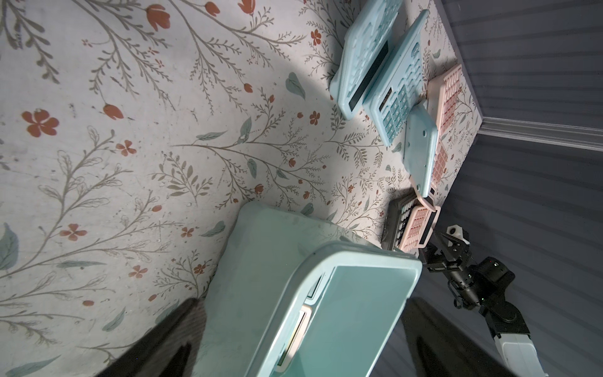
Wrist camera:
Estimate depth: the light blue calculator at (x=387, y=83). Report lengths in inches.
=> Roughly 10.6 in.
